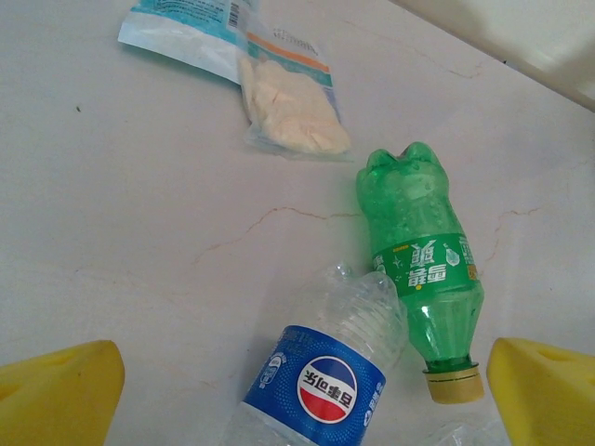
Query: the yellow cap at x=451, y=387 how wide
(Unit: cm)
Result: 1.7 cm.
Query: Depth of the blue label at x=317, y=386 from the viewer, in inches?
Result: 6.1 in.
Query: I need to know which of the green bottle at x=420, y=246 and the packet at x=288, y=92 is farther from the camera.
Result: The packet.
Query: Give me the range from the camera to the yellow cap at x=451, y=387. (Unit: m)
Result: 0.205 m.
